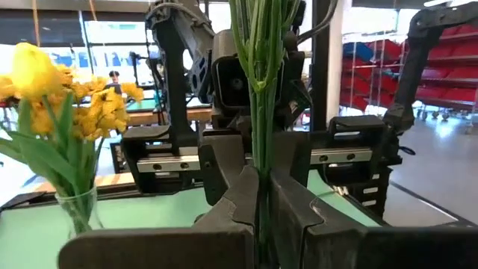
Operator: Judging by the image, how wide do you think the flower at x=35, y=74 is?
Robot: Around 3.6 cm, I'd say.
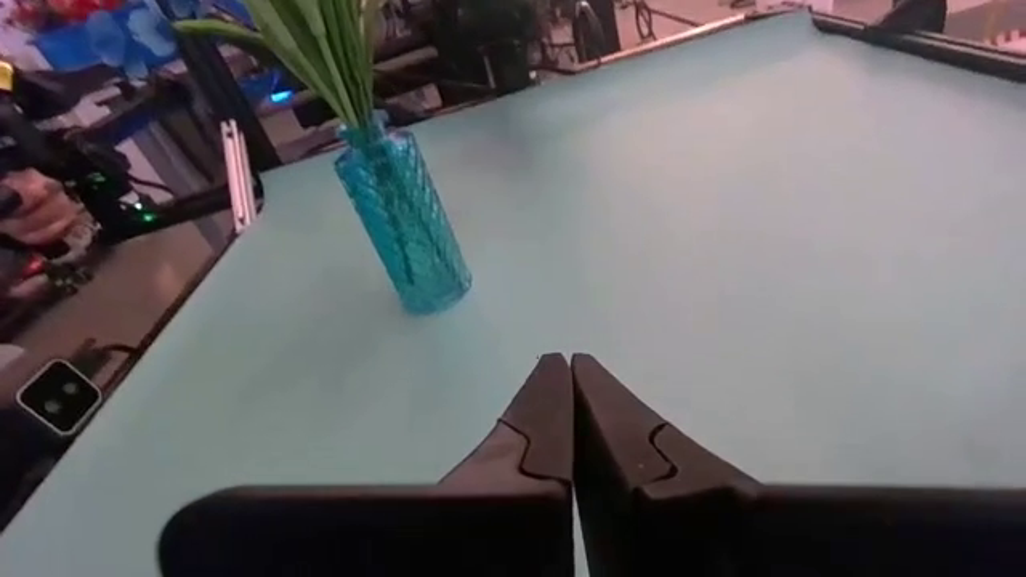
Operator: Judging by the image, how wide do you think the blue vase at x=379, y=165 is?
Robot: Around 4.9 cm, I'd say.
